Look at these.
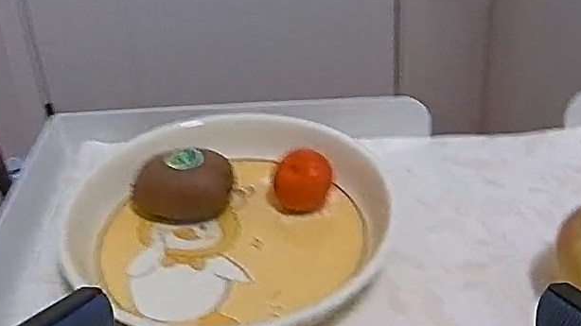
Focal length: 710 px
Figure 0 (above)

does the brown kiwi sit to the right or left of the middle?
left
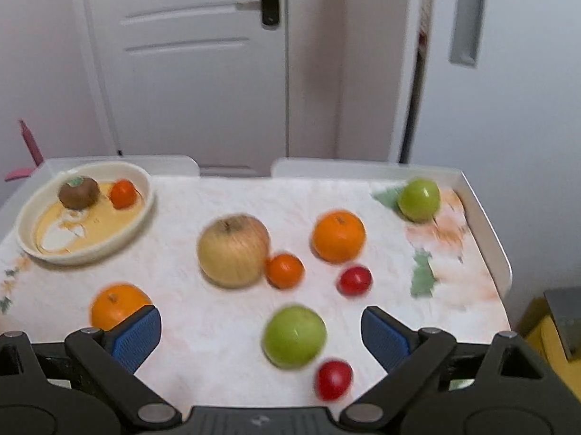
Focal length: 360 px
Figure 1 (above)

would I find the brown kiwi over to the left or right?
left
